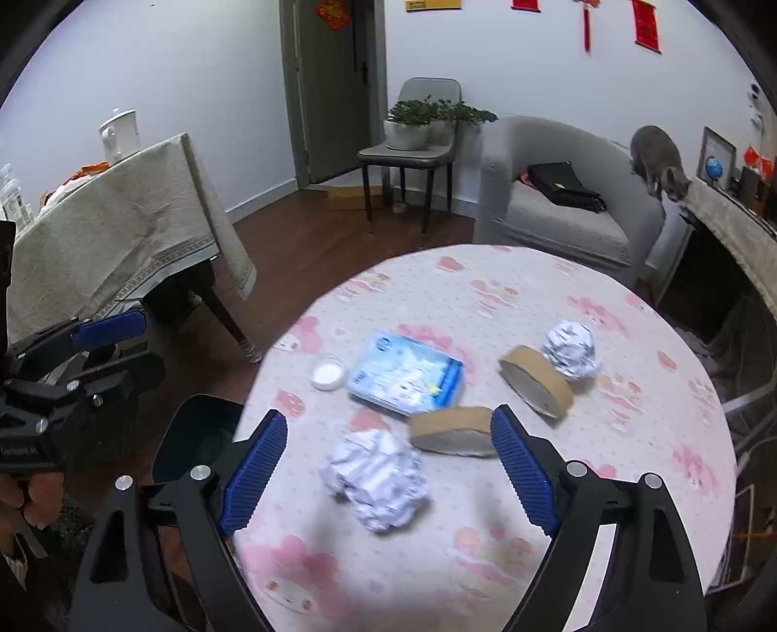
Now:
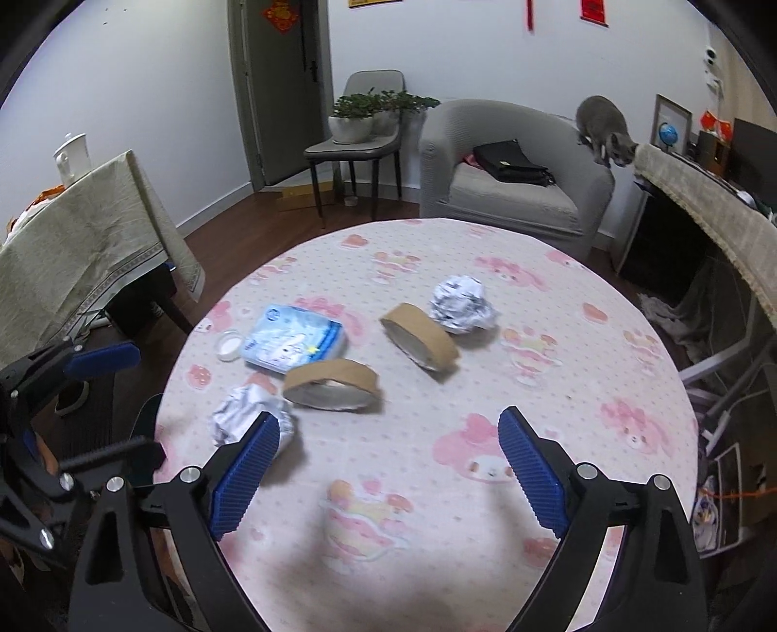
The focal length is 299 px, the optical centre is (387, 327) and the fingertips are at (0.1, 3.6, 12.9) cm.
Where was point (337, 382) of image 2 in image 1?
[476, 431]
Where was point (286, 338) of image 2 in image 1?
[401, 372]
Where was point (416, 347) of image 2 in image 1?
[537, 393]
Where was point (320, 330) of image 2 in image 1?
[438, 367]
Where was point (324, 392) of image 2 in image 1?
[452, 438]
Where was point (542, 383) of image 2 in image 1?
[631, 430]
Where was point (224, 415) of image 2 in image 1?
[348, 465]
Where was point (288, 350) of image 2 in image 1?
[406, 388]
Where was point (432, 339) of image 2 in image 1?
[556, 387]
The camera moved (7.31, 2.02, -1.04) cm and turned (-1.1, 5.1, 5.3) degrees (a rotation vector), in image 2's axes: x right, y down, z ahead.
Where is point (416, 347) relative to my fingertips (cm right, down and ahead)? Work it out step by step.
In image 1: (537, 393)
Lens distortion: too large to triangulate
Depth ≈ 21.1 cm
Right of the camera = (x - centre x) · depth / focal length = (416 - 387) · 21.1 / 299 = 2.0 cm
Down from the camera = (y - centre y) · depth / focal length = (347 - 327) · 21.1 / 299 = 1.4 cm
From the fingertips = (right, down, depth) - fingertips = (2.0, 1.4, 21.1) - (0.1, 3.6, 12.9) = (1.9, -2.2, 8.2) cm
Between the fingers? no
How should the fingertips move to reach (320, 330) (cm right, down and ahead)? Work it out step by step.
In image 1: (438, 367)
Lens distortion: small
Corrected for the turn = (438, 367) rotated by (1.1, -5.1, -5.3) degrees = (414, 357)
Disparity in x = 414 - 320 = 94 px
Pixels from centre = 414 - 387 = 27 px
Depth = (focal length · move right - pixels from centre · move ahead) / disparity = (299 · 7.31 - 27 · (-1.04)) / 94 = (2185.69 - (-28.08)) / 94 = 2213.77 / 94 = 23.6 cm
Right of the camera = (x - centre x) · depth / focal length = (320 - 387) · 23.6 / 299 = -5.3 cm
Down from the camera = (y - centre y) · depth / focal length = (330 - 327) · 23.6 / 299 = 0.2 cm
From the fingertips = (right, down, depth) - fingertips = (-5.3, 0.2, 23.6) - (0.1, 3.6, 12.9) = (-5.4, -3.4, 10.7) cm
Between the fingers? no
